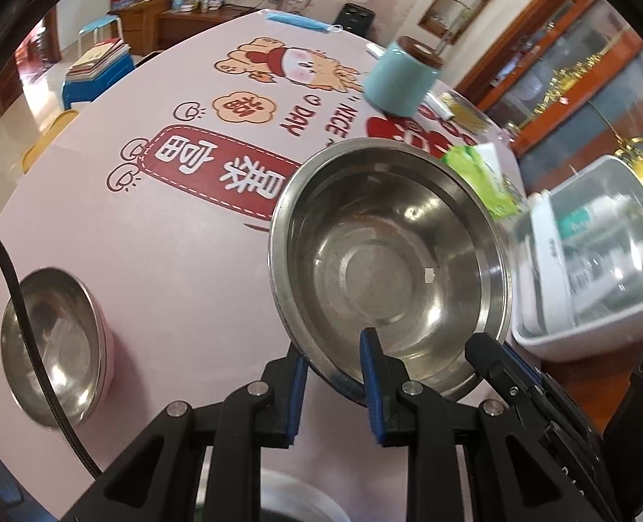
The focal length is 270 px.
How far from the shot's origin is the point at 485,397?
271 millimetres

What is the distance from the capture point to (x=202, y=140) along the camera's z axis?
28.4cm

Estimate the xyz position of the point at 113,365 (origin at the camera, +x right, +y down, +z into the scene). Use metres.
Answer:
(-0.157, 0.075, 0.144)

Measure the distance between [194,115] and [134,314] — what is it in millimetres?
265

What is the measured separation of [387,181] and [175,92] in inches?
14.33

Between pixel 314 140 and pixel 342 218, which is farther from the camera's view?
pixel 314 140

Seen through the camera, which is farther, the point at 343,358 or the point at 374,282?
the point at 374,282

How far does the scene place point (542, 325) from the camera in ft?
0.873

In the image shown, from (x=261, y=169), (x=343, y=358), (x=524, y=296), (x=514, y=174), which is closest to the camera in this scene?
(x=343, y=358)

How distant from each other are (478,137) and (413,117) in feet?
0.770

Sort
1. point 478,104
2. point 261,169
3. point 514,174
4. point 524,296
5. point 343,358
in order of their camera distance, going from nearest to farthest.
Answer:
1. point 343,358
2. point 261,169
3. point 524,296
4. point 514,174
5. point 478,104

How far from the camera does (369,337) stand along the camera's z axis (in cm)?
11.2

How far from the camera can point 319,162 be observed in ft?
0.423

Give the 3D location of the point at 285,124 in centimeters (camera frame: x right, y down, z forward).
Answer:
(-5.1, -18.8, 33.3)

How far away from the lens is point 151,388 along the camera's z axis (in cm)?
17.6

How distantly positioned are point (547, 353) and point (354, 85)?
57.5 centimetres

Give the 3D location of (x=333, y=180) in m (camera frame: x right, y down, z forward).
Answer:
(0.006, -0.044, 0.143)

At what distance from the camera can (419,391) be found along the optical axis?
0.072 m

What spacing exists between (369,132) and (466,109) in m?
0.309

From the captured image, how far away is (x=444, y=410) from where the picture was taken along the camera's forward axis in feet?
0.204

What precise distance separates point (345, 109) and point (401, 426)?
17.38 inches

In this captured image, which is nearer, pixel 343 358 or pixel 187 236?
pixel 343 358

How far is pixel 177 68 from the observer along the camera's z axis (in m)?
0.327
